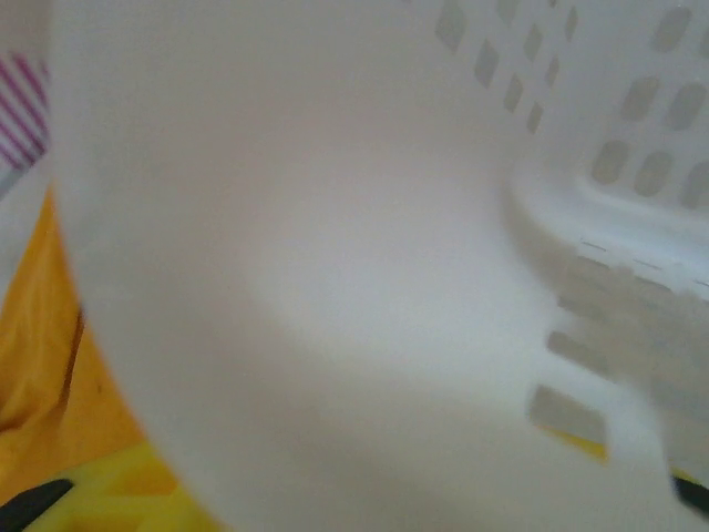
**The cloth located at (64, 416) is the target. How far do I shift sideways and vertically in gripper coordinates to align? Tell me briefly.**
Shift 0.166 metres left and 0.114 metres down.

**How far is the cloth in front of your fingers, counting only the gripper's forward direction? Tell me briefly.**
Roughly 0.116 metres ahead of the tips.

